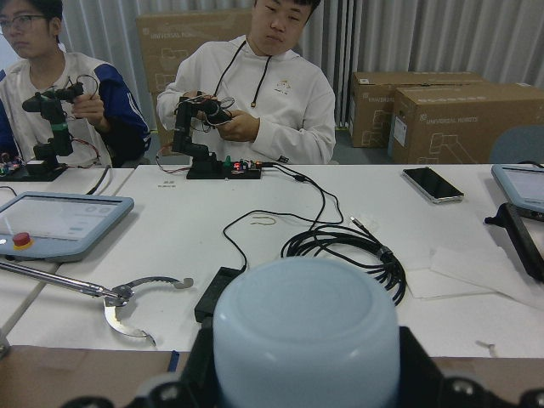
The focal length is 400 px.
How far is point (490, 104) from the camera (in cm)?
237.6
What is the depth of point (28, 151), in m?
1.381
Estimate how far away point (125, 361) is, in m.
0.479
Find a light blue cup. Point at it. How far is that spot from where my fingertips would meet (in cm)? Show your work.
Where the fingertips would meet: at (302, 346), depth ≈ 16.0 cm
Light blue cup: at (307, 326), depth ≈ 11.0 cm
Forward = object depth - fingertip depth = 11.0 - 16.0 = -5.0 cm
Right of the fingertips ≈ -0.2 cm
Down from the fingertips ≈ -2.3 cm
Distance = √(forward² + right² + down²) = √((-5.0)² + (-0.2)² + (-2.3)²) = 5.5 cm
